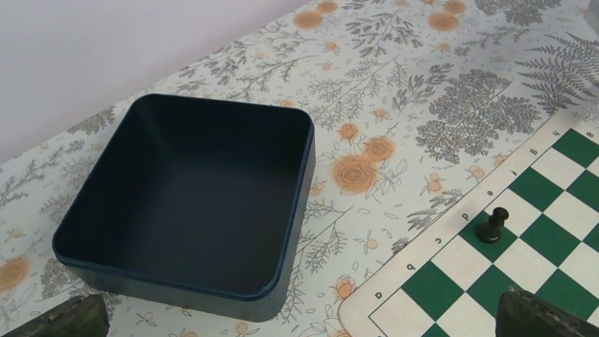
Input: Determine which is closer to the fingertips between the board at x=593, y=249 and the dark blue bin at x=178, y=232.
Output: the dark blue bin
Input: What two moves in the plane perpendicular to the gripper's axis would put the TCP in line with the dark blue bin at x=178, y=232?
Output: left: 11.2cm and down: 14.9cm
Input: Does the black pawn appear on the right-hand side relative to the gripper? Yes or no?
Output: yes
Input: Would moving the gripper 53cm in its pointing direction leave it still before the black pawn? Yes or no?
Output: no
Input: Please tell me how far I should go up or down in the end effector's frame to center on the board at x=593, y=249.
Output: down: 14.0cm
